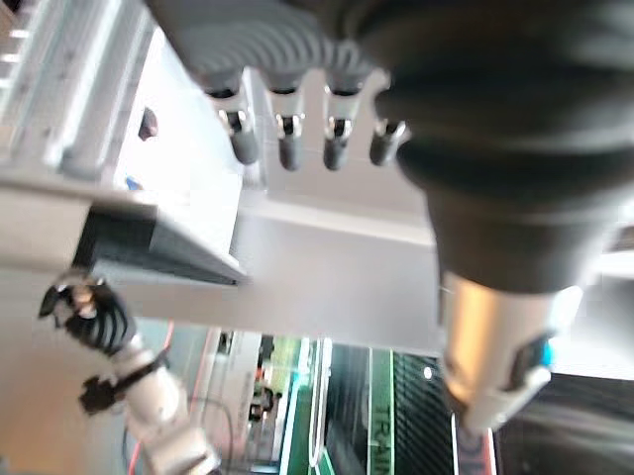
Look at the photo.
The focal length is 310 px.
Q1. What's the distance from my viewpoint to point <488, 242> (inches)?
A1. 2.6 in.

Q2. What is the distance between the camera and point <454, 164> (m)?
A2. 0.059 m.

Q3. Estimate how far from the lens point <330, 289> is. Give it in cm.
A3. 93.1 cm.

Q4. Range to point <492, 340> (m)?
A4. 0.082 m.

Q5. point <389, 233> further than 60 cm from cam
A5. Yes.

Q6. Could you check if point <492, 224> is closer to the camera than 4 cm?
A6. No.

